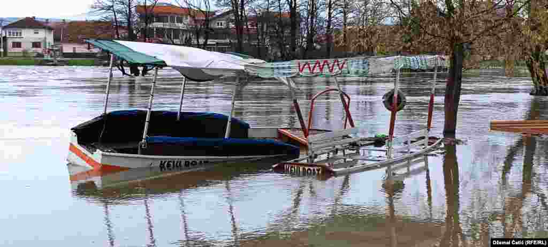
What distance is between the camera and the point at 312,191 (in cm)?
1055

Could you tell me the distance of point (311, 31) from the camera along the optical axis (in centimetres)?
6825

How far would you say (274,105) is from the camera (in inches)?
1043

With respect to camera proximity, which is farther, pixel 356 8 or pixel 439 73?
pixel 439 73

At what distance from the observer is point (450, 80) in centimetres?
1633

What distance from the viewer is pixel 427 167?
12.7 metres

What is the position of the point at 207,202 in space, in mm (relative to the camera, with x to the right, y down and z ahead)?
(-904, 1076, 9844)

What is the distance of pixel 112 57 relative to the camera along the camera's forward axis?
1289 cm

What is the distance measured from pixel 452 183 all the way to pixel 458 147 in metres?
4.17

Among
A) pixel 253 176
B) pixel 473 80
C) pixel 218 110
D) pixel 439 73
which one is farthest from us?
pixel 439 73

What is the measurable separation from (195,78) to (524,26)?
6.67m

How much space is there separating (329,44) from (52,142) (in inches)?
2107

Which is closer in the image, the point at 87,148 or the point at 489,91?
the point at 87,148

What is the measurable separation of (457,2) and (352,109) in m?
10.0

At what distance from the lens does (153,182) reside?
1136 cm

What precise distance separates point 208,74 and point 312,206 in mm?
4636

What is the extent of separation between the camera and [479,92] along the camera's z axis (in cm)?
3428

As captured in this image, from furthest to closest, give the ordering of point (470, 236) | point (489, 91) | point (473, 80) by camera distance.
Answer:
point (473, 80)
point (489, 91)
point (470, 236)

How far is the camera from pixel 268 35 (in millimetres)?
78438

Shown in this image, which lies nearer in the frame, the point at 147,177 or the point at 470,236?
the point at 470,236

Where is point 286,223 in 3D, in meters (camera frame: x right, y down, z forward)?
(0.15, 1.19, 8.62)

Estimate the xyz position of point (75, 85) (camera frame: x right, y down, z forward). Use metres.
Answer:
(-10.68, -2.02, 38.75)

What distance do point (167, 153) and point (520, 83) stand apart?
36.0 metres
